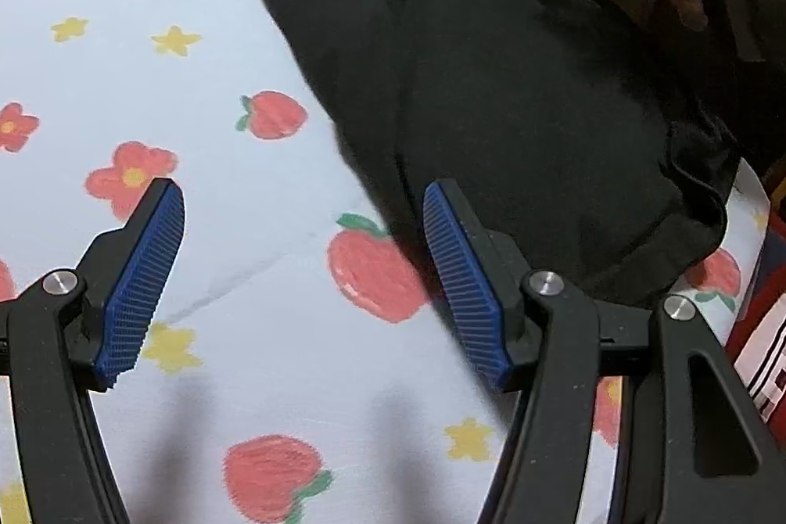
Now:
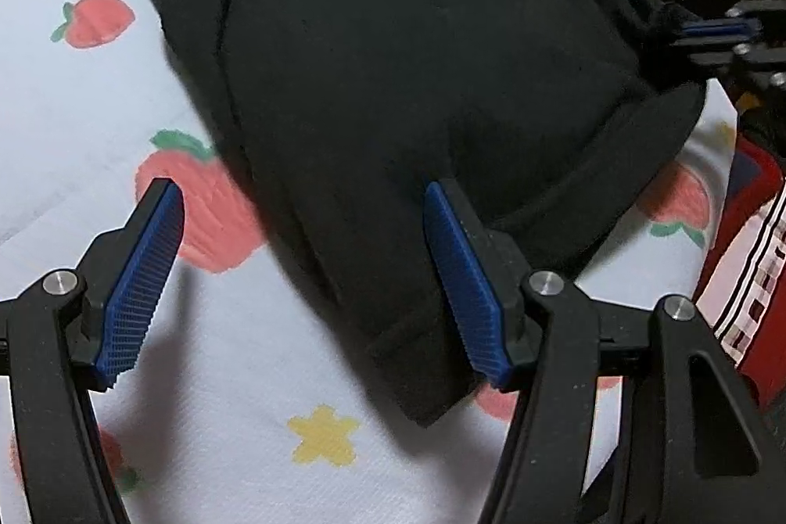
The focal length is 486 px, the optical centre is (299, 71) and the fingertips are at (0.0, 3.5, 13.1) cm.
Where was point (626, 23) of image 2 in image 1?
[685, 130]
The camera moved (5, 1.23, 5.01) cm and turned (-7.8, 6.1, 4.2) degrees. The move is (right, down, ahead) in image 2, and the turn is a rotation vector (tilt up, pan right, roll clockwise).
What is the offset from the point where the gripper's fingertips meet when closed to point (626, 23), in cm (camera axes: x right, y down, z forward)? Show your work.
In image 1: (685, 130)
Lens distortion: too large to triangulate
Depth by eye ≈ 21.1 cm
Right of the camera ≈ 17.1 cm
Down from the camera ≈ -2.5 cm
From the fingertips = (right, down, depth) - fingertips = (17.1, -2.5, 21.1) - (0.0, 3.5, 13.1) = (17.1, -6.0, 8.0) cm
If I closed now, would that point be between the fingertips? no
